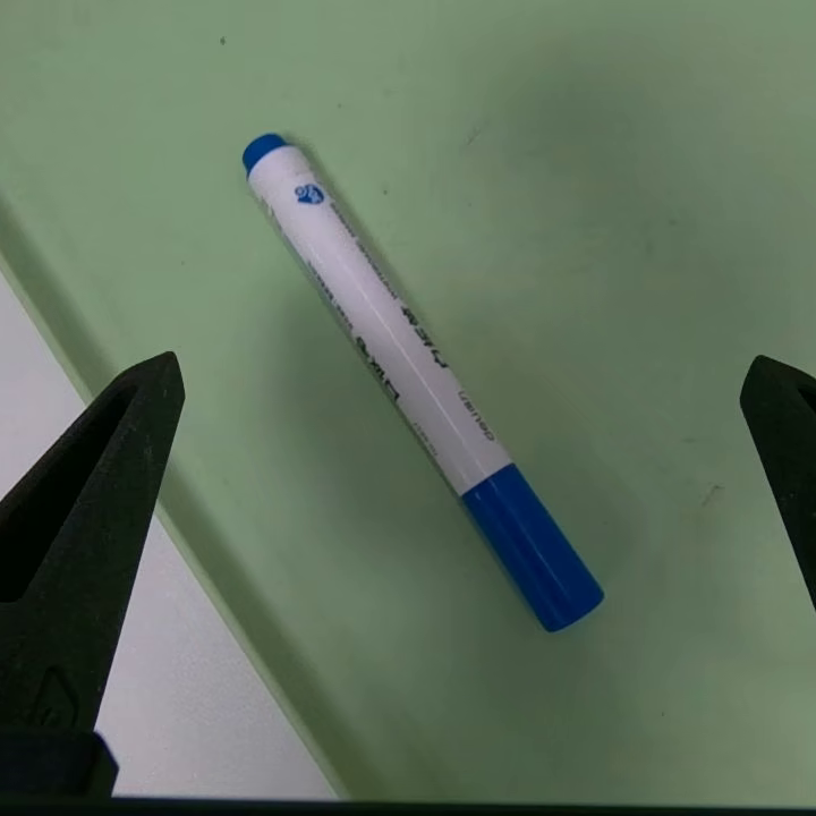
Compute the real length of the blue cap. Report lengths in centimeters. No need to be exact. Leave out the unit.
4

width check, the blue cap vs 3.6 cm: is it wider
no

